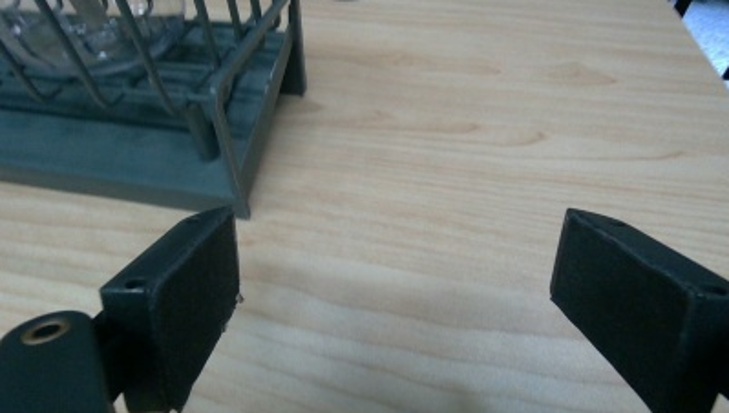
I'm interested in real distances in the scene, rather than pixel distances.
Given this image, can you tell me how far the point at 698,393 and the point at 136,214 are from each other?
187mm

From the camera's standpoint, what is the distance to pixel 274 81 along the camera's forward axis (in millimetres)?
183

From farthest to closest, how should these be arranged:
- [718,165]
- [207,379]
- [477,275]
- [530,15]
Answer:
[530,15]
[718,165]
[477,275]
[207,379]

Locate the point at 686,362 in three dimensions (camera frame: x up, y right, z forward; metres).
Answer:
(-0.025, 0.051, 0.064)

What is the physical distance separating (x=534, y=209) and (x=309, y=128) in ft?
0.379

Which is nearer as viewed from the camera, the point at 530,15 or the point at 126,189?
the point at 126,189

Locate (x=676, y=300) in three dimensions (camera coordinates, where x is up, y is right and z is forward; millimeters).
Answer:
(-15, 49, 63)

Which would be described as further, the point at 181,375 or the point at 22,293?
the point at 22,293

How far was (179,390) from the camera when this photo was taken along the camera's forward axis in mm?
68

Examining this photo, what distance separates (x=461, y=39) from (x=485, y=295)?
193 millimetres

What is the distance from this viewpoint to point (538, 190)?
179mm

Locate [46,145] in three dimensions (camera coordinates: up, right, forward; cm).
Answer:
(2.7, -14.2, 17.4)

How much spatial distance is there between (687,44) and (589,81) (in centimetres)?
9.1

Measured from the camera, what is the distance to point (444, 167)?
0.189 meters

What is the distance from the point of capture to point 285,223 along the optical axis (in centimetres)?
16.6

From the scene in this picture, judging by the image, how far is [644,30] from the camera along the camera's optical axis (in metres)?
0.280

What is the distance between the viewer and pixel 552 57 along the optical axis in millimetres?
255

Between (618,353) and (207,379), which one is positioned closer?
(618,353)

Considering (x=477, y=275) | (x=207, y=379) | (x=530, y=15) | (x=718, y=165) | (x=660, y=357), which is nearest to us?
(x=660, y=357)

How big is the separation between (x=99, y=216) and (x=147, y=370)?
134mm

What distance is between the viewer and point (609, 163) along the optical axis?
191mm

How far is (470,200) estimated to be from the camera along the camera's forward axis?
0.176 metres

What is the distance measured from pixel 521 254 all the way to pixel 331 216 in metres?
0.078
